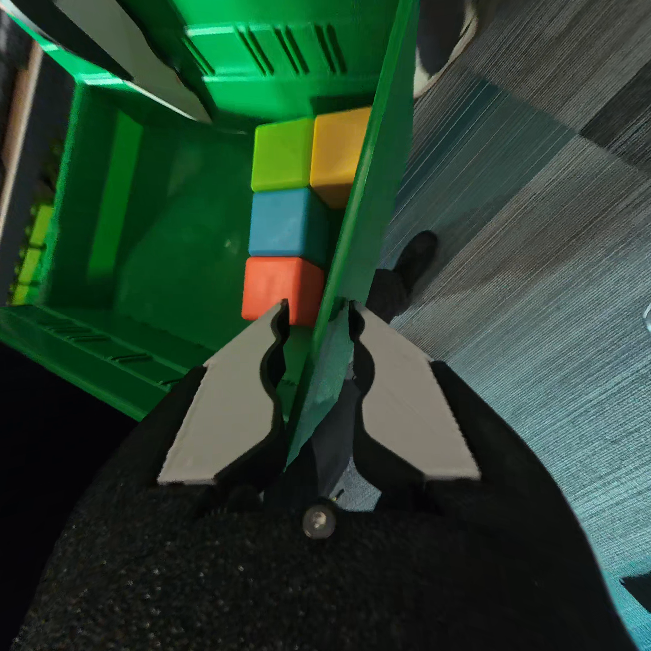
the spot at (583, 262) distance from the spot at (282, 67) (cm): 97
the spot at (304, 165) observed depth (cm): 18
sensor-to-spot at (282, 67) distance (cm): 17
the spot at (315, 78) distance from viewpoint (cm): 17
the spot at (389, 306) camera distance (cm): 87
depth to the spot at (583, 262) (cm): 81
